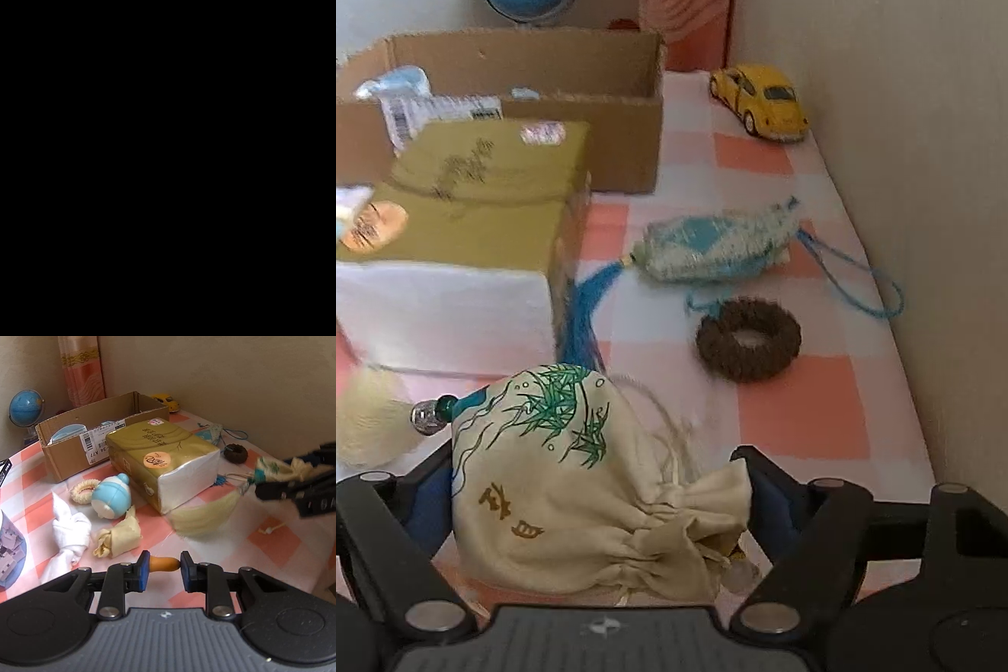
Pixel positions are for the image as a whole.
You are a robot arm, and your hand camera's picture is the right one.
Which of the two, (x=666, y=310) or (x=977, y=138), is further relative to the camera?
(x=666, y=310)

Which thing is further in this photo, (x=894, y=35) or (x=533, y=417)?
(x=894, y=35)

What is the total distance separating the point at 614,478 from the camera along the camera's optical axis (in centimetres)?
12.2

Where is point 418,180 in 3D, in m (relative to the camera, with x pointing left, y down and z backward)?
(0.112, -0.070, -0.230)

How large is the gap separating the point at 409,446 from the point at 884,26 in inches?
13.25

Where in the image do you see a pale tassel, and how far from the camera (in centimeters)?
(369, 417), 19.9 centimeters

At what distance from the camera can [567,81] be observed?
40.5 centimetres

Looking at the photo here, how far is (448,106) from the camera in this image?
11.49 inches

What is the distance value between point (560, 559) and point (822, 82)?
0.41 m

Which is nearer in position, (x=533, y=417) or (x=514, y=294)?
(x=533, y=417)

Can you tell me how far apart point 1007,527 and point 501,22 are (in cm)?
140.0

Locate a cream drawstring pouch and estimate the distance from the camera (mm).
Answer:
(562, 477), 117 mm

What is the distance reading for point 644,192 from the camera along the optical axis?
342 millimetres

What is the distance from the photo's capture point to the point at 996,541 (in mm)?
74

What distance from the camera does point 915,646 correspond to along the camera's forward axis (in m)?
0.05

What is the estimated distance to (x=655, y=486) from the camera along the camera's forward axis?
4.73 inches

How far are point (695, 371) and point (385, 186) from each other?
16.1 cm

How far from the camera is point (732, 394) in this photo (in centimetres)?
23.7

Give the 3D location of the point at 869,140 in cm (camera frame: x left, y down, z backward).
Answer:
(-12.5, -11.9, -32.3)
